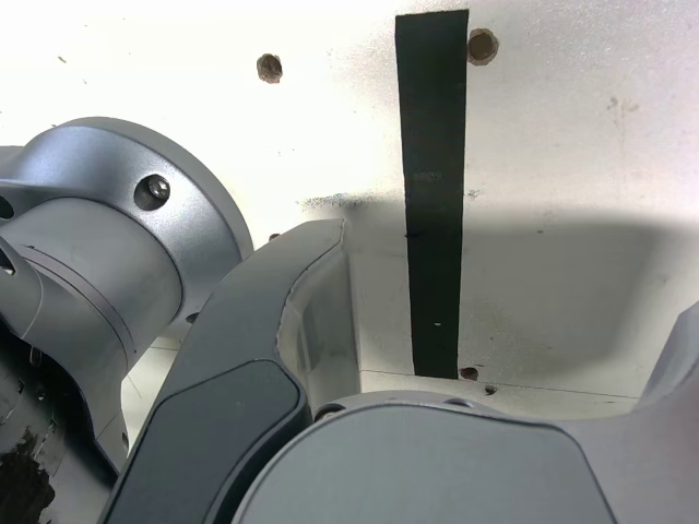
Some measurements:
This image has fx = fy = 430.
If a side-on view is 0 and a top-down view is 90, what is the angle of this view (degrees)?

52

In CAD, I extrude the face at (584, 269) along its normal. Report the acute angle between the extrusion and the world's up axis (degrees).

0

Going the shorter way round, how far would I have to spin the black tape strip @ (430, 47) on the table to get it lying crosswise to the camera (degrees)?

83

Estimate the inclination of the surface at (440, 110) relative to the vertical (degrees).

90

